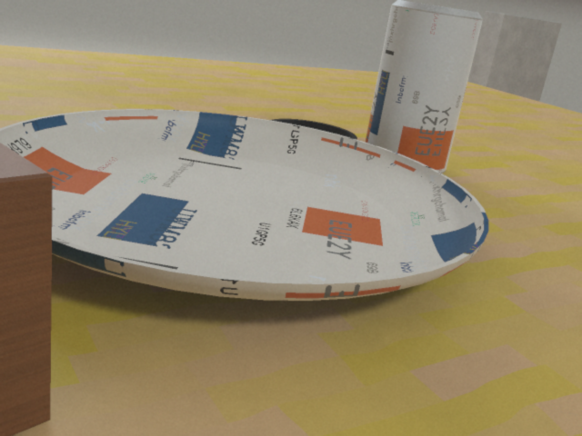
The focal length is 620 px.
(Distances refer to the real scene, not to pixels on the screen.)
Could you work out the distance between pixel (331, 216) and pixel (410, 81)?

14.8 cm.

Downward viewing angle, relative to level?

21 degrees.

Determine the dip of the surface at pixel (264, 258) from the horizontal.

0 degrees.

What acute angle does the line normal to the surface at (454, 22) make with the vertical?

90 degrees.

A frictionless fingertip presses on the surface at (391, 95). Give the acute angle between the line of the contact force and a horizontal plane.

0 degrees.

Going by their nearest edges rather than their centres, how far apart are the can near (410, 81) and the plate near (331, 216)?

3.3 cm.

